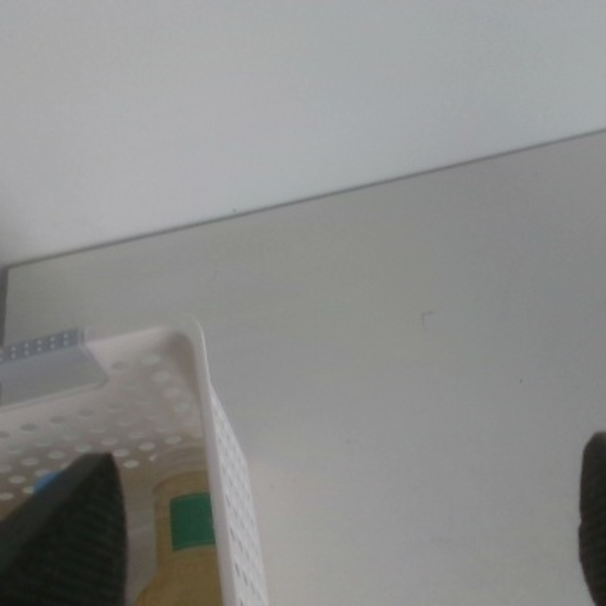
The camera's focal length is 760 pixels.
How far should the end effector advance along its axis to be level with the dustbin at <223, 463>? Estimated 17.5 cm.
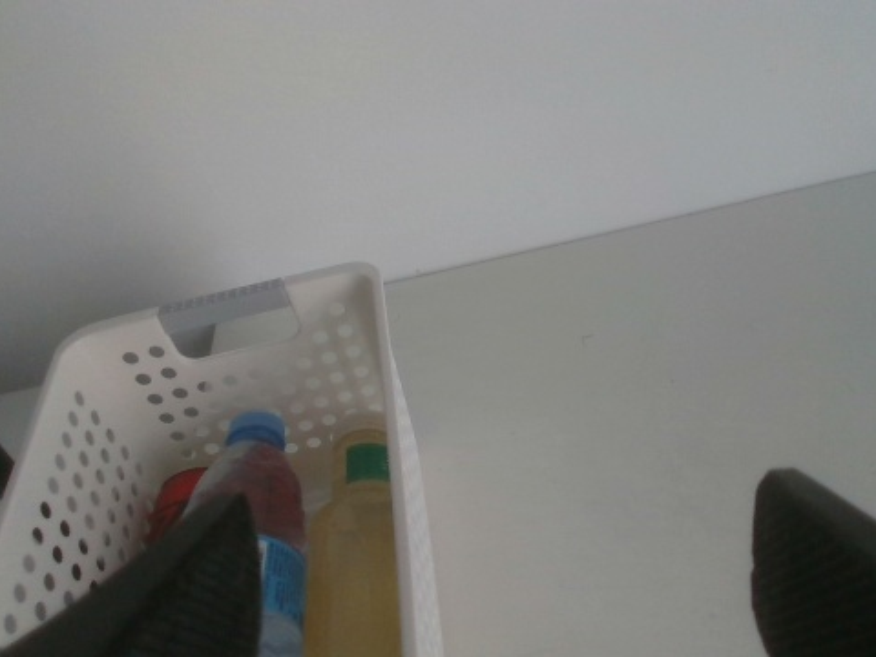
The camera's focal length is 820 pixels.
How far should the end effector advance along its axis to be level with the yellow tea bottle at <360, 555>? Estimated 24.1 cm.
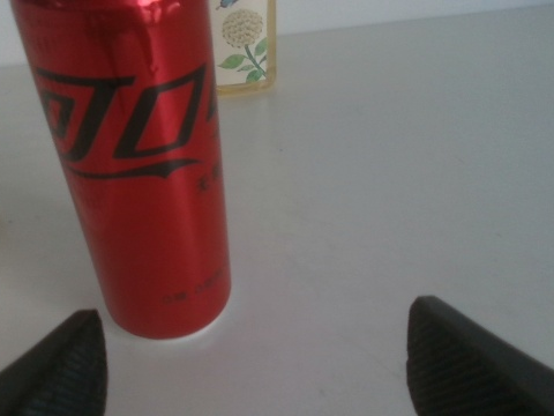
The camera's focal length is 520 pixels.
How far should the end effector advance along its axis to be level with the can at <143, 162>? Estimated 5.6 cm.
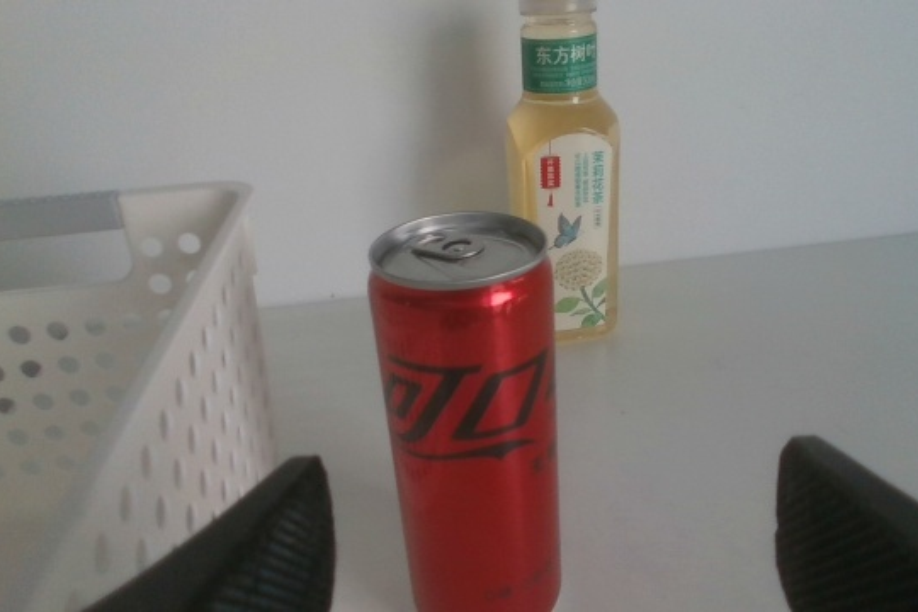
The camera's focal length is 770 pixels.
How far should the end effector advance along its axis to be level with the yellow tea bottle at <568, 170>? Estimated 31.8 cm.
